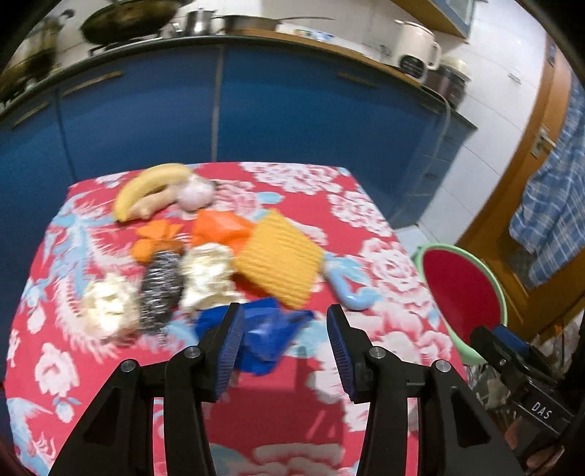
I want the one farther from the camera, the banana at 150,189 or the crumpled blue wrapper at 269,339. The banana.
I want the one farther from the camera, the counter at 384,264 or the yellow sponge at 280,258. The counter.
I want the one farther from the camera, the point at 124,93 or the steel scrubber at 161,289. The point at 124,93.
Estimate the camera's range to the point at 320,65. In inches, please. Around 16.2 in.
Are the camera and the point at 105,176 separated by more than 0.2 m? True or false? True.
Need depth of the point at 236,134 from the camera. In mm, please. Around 489 mm.
